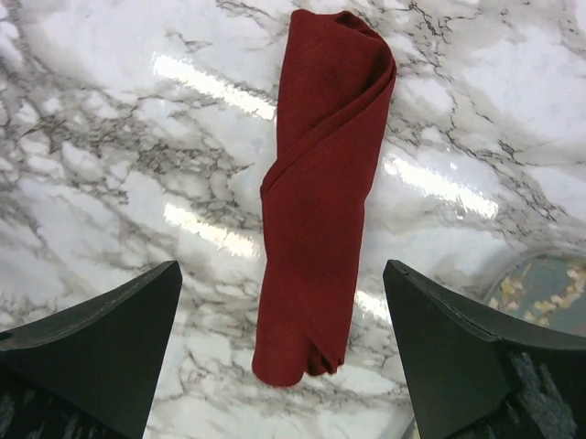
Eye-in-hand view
please estimate depth for the point at (363,227)
Measure in cm. Reply in plain English. It's about 25.1 cm away.
Depth-wise, the point at (306,405) or the point at (133,337): which comes first? Reply in plain English. Pretty sure it's the point at (133,337).
Find the depth of the point at (183,271). Measure in cm. Reply in plain English. Somewhere near 30.0 cm.
Can you see whether the point at (306,40) or the point at (363,407) is farther from the camera? Reply in plain English. The point at (363,407) is more distant.
please estimate depth for the point at (90,109)
Measure in cm. Reply in plain English. 27.8 cm or so.
I want to know how far the point at (306,405) is from the point at (306,40). Measure in cm. Reply in plain English. The distance is about 28.9 cm.
